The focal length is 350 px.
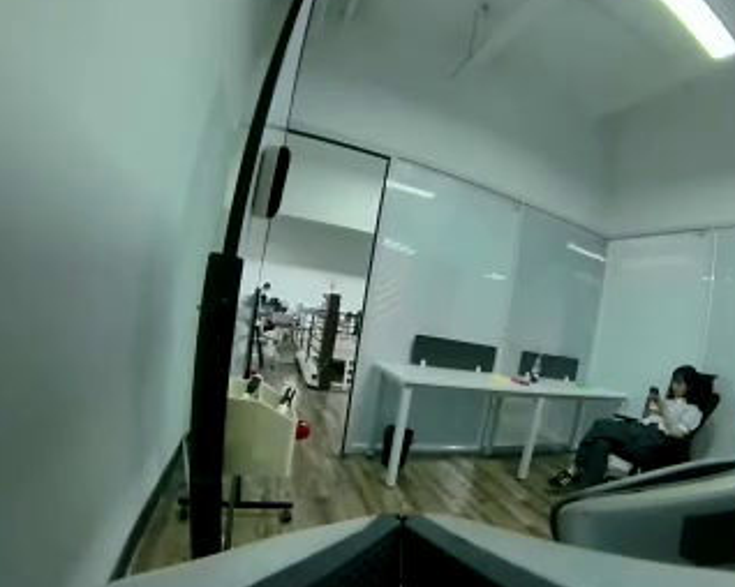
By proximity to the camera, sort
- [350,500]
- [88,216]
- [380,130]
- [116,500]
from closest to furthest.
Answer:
1. [88,216]
2. [116,500]
3. [350,500]
4. [380,130]

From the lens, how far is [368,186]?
9.436 ft

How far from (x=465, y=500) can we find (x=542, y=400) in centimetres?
100.0

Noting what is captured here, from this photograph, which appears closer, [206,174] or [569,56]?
[206,174]

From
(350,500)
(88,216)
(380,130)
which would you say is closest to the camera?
(88,216)

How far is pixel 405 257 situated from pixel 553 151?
2.004 metres

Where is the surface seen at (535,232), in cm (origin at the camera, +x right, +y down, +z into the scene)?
(157.5, -62.0, 311.6)

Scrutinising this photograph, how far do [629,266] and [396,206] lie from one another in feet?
8.397

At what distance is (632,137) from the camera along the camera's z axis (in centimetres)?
323.2

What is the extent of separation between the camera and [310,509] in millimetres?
1757

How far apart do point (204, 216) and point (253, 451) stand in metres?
1.979

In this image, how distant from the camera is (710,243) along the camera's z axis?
2360mm

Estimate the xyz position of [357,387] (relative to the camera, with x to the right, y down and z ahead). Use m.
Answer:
(-0.087, 0.721, 2.629)

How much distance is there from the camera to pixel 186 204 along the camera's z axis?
1.655 m

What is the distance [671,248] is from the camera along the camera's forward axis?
8.933 ft

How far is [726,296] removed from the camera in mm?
2144

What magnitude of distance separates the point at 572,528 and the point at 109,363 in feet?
4.416

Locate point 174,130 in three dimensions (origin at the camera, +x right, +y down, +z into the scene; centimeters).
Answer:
(-74.4, -64.3, 124.9)

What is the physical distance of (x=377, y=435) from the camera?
103.97 inches

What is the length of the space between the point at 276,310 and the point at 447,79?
8.712ft

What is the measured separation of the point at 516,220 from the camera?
3.061 metres

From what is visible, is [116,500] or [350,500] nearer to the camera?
[116,500]

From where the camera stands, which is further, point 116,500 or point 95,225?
point 116,500
